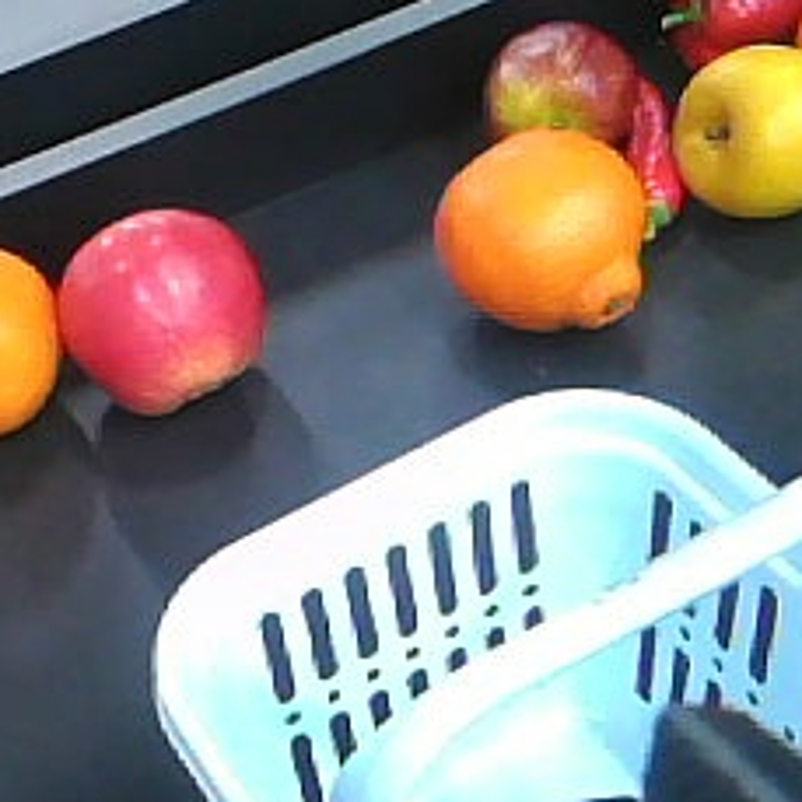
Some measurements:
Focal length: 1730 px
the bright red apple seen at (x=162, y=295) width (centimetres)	9.3
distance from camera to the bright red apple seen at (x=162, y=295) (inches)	29.8
